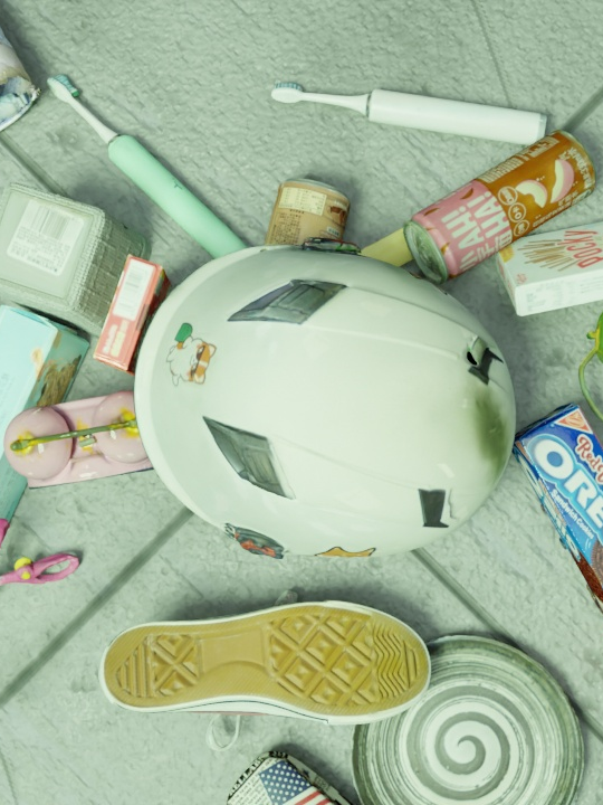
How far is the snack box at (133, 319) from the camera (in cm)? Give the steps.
Edge pixels: (150, 261), (113, 367)
Physical span ≈ 8.3 cm
Span in pixels = sqrt((150 - 113)^2 + (367 - 261)^2) = 112 px
Focal length ≈ 1020 px
Distance from the camera = focal length * physical span / span in pixels = 1020 * 8.3 / 112 = 75.6 cm
